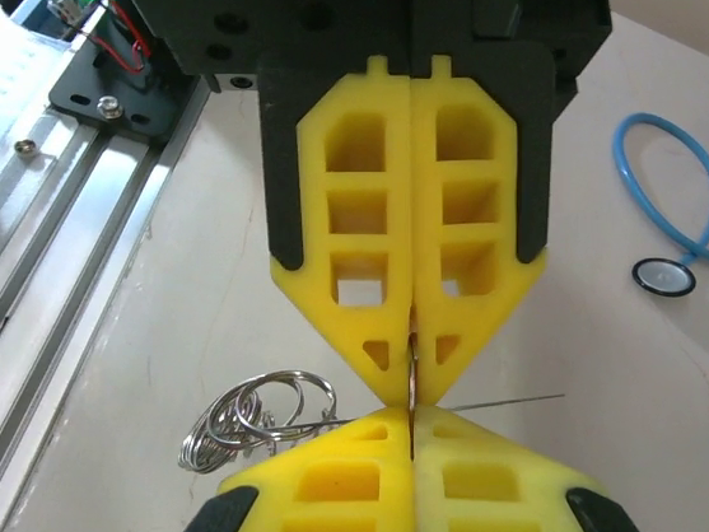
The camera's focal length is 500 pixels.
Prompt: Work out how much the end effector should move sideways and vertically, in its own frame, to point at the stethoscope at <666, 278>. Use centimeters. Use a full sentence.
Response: The alignment correction needed for the stethoscope at <666, 278> in the end effector's frame is 19.9 centimeters right and 11.9 centimeters down.

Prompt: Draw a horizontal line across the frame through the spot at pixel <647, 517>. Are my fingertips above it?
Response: Yes.

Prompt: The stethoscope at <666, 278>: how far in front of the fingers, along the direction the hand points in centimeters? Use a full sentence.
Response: Only counting the approach direction, the stethoscope at <666, 278> is forward of the fingertip plane by 27.0 centimeters.

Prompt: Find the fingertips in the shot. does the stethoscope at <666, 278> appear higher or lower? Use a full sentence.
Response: In the shot, the stethoscope at <666, 278> appears higher than the fingertips.

